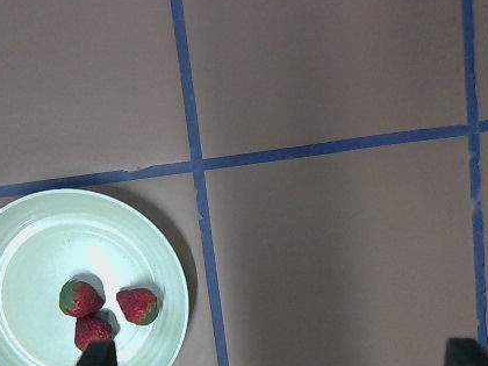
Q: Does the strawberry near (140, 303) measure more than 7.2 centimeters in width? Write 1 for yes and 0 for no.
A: 0
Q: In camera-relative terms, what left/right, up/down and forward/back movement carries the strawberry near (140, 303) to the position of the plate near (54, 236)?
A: left: 7.6 centimeters, up: 5.6 centimeters, forward: 1.3 centimeters
